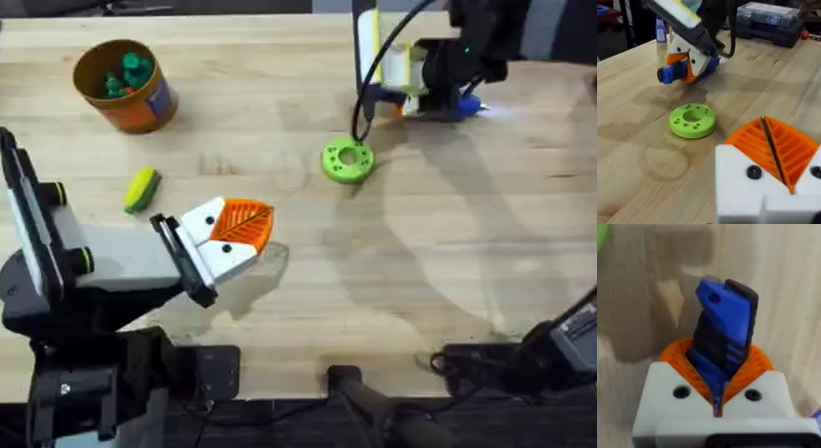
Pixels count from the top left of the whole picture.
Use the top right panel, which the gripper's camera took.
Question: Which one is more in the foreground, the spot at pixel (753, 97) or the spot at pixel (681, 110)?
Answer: The spot at pixel (681, 110), I think.

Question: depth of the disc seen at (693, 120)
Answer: Roughly 18 inches from the viewpoint.

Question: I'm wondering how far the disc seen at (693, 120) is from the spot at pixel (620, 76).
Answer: I get 11 inches.

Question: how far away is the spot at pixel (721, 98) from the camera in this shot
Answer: Its depth is about 20 inches.

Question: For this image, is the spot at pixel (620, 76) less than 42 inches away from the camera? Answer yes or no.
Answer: Yes.

